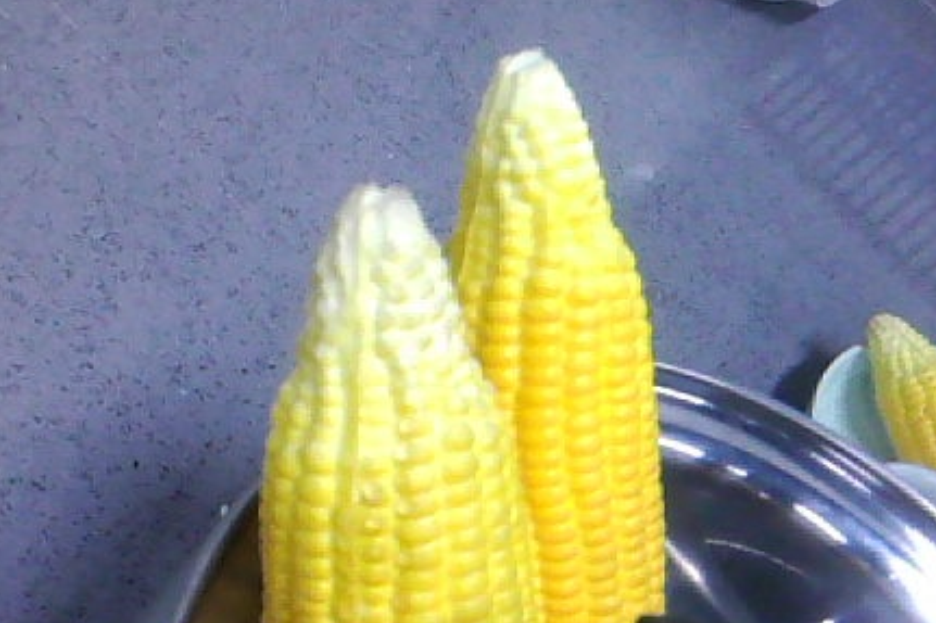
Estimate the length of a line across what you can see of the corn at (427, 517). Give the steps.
Real size ≈ 4.1 cm
Endpoints: (261, 524), (526, 513)
Size in pixels = √((526 − 261)² + (524 − 513)²) = 265 px
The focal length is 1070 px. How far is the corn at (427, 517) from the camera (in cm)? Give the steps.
Depth = focal length × real size ÷ size in pixels = 1070 × 4.1 ÷ 265 = 16.6 cm
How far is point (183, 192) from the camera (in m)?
0.405
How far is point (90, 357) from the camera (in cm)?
35.0
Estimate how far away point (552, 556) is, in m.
0.193
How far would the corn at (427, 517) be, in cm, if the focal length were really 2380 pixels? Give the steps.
Depth = focal length × real size ÷ size in pixels = 2380 × 4.1 ÷ 265 = 36.8 cm
